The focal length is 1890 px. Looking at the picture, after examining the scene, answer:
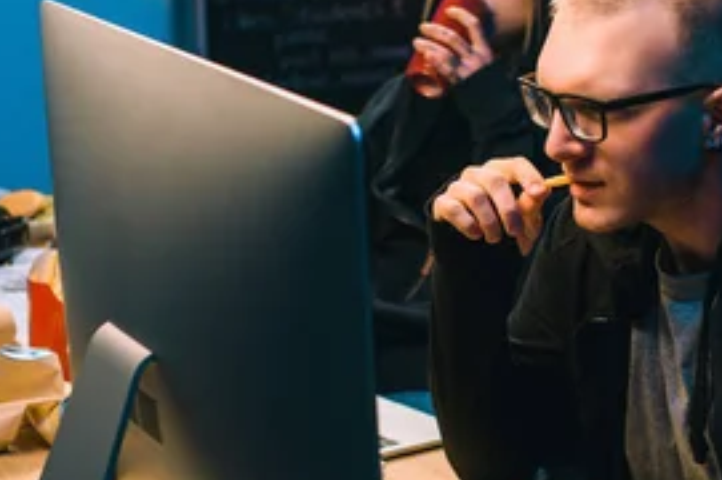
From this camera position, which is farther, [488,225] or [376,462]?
[488,225]

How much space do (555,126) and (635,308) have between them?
0.24 meters

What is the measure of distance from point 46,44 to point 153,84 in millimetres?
259

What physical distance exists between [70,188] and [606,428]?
72 centimetres

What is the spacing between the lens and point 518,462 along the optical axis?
1929mm

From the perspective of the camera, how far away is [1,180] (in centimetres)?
388

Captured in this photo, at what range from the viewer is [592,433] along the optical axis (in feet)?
6.53

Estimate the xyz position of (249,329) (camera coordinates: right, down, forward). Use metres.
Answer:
(-0.07, 0.06, 1.22)

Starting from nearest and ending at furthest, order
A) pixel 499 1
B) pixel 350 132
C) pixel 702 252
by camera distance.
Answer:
pixel 350 132 < pixel 702 252 < pixel 499 1

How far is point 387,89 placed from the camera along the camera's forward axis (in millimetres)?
3443

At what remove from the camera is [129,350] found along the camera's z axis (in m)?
1.38

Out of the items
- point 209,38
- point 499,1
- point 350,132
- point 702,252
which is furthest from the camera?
point 209,38

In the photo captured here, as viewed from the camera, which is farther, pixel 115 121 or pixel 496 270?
pixel 496 270

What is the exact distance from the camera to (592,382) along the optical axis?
1.97 metres

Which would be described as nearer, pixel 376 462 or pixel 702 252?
pixel 376 462

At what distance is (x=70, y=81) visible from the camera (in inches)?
58.7

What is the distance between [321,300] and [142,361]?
0.84 ft

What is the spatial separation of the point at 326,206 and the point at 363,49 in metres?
2.99

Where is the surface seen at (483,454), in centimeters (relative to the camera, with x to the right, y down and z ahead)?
(12, 22, 192)

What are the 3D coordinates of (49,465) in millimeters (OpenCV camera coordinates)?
(-237, 171, 1447)

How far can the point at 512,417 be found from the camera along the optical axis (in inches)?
76.1

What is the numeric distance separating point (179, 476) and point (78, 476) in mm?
84

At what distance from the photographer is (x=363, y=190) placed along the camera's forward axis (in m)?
1.11
